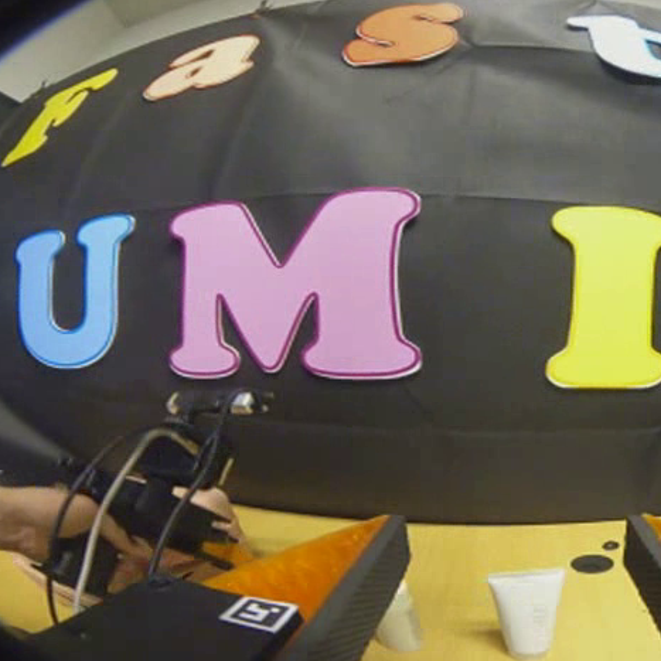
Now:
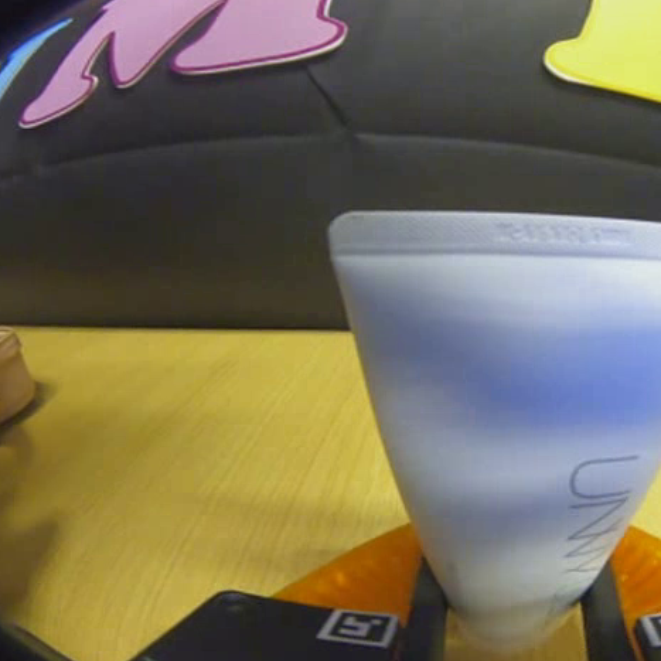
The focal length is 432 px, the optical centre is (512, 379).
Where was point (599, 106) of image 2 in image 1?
[587, 399]
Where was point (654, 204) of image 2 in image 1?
[629, 452]
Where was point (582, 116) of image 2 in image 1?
[578, 407]
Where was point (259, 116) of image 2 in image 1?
[373, 413]
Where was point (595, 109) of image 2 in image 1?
[585, 401]
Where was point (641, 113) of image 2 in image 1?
[614, 398]
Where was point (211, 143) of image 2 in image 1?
[341, 424]
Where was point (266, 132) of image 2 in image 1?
[381, 424]
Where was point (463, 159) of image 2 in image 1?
[507, 445]
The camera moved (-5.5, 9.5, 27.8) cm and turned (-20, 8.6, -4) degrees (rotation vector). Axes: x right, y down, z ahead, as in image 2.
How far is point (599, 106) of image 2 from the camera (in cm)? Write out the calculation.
In image 1: (587, 399)
Lens distortion: too large to triangulate
Depth ~ 27.8 cm
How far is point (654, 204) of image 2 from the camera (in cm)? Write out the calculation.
In image 1: (629, 452)
Lens distortion: too large to triangulate
Depth ~ 34.7 cm
